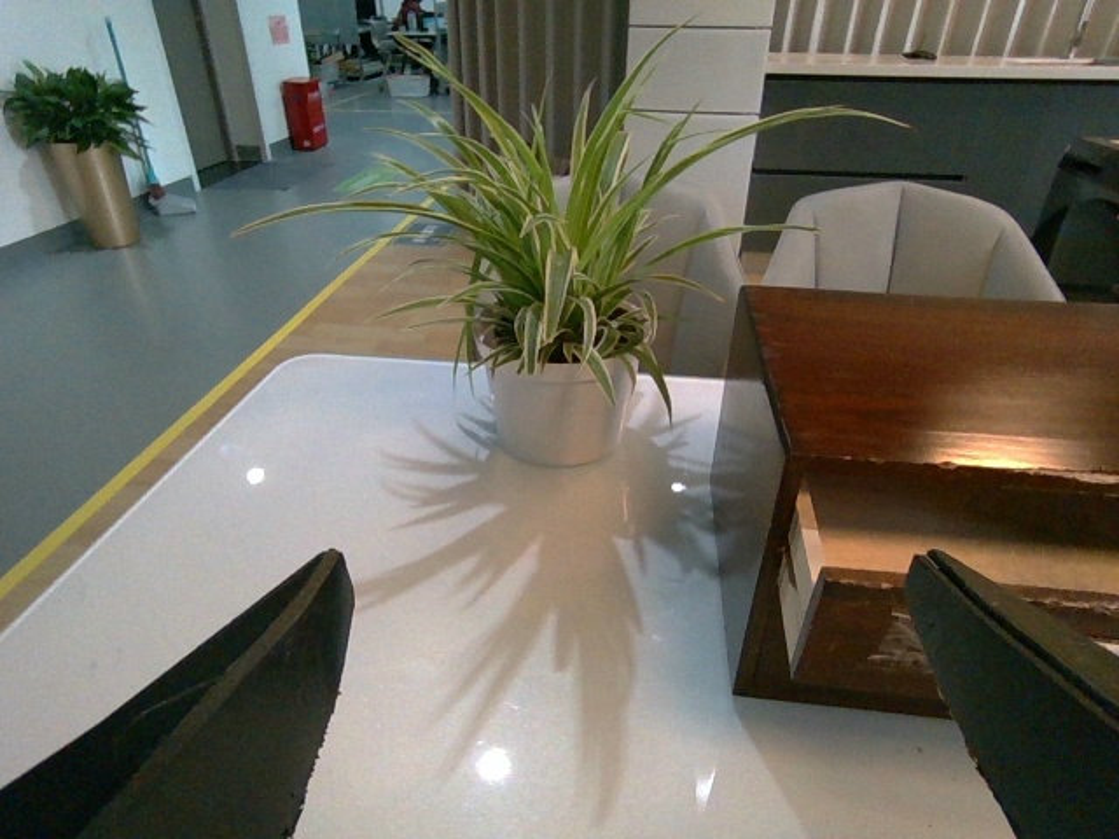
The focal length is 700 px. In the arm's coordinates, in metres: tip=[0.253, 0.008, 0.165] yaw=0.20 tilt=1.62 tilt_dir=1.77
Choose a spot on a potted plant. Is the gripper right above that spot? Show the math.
Potted plant: at (560, 289)
Going straight down, the gripper lands: below the image
Gap right in the image ≈ -0.003 m
Gap up in the image ≈ 0.414 m
Image right, in the arm's axes = (cos(yaw), sin(yaw)) = (cos(0.20), sin(0.20)) = (0.980, 0.199)
Image up, in the arm's axes = (-sin(yaw), cos(yaw)) = (-0.199, 0.980)
Move = gap right × image right + gap up × image up = -0.003 × (0.980, 0.199) + 0.414 × (-0.199, 0.980) = (-0.085, 0.405) m
New position = tip + move = (0.253, 0.008) + (-0.085, 0.405) = (0.168, 0.413) m
Length of the move = √((-0.085)² + 0.405²) = 0.414 m
Lined up (within 0.02 m)? 0.414 ≥ 0.02, so no
